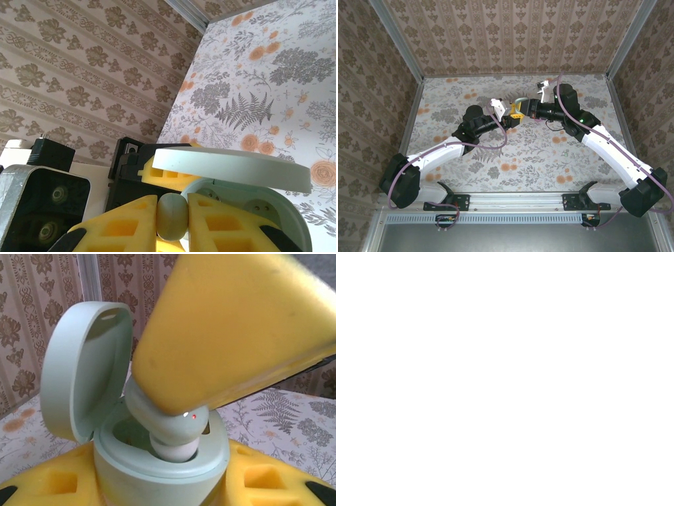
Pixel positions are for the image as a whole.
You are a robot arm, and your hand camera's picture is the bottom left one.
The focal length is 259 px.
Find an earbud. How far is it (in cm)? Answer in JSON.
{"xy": [173, 430], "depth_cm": 5.6}
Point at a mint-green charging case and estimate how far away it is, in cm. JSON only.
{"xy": [160, 476], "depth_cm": 5.8}
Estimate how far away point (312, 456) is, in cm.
43.5
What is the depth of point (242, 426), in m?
0.51
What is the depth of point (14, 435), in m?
0.51
